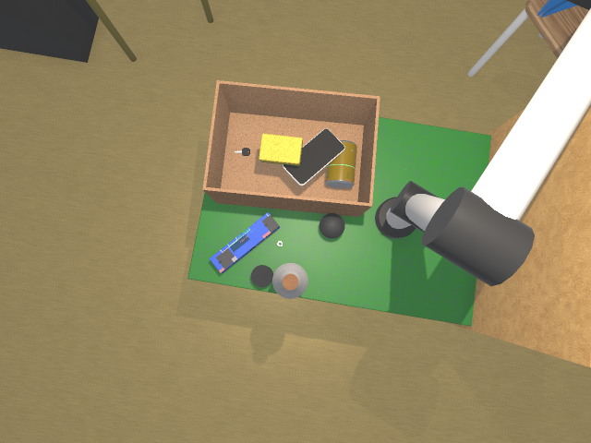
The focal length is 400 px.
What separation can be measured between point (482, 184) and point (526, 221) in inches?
18.98

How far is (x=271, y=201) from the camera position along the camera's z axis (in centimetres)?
95.2

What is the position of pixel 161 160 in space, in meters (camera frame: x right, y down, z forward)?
(-0.569, -0.260, 1.684)

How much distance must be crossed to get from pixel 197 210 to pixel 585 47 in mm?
1407

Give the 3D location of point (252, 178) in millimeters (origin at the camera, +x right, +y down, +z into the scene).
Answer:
(-115, -115, 1063)

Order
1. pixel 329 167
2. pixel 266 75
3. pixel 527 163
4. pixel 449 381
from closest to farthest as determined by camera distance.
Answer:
pixel 527 163 → pixel 329 167 → pixel 449 381 → pixel 266 75

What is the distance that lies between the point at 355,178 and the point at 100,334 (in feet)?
3.99

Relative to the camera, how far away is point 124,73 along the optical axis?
1.73m

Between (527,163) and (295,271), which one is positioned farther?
(295,271)

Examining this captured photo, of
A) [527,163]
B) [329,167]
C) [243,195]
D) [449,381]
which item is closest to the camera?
[527,163]

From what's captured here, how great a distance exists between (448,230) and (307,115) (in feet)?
2.31

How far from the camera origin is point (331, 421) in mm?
1558

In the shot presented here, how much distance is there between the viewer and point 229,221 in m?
1.05

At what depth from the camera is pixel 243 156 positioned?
107.0 cm

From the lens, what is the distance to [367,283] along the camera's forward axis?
1034 millimetres

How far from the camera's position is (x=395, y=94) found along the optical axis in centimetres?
173.8

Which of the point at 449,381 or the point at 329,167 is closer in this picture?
the point at 329,167

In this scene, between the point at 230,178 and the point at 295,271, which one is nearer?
the point at 295,271

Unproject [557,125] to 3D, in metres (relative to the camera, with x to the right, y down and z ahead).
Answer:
(0.306, -0.112, 0.464)

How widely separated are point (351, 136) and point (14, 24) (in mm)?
1391

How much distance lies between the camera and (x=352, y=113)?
1.02 metres

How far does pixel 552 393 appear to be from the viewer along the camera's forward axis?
1.58 meters

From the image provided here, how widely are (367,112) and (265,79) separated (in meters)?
0.87
